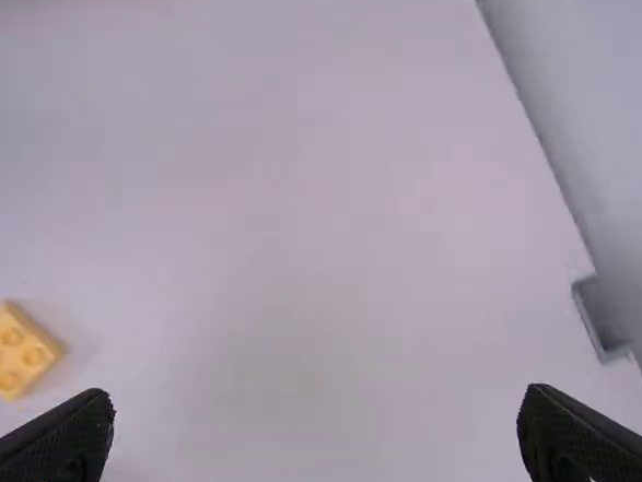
Prompt: Which is farther from the spot the photo was taken from, pixel (120, 383) or pixel (512, 304)?
Response: pixel (512, 304)

Prompt: So how far away from us is pixel (65, 142) in this picture in centimeters?
Response: 27.0 cm

Prompt: What's the range from the camera to pixel (490, 40) in centimeters?
Response: 36.7 cm

Prompt: How far off is pixel (231, 407) from whoever took this picture in centimeters?
Response: 25.8 cm

Prompt: Calculate the distance from pixel (60, 283) to pixel (65, 142). Use centimeters.
Response: 9.0 cm

Prompt: does pixel (142, 390) sit further than 30 cm away from the lens
Return a boolean.
Response: false

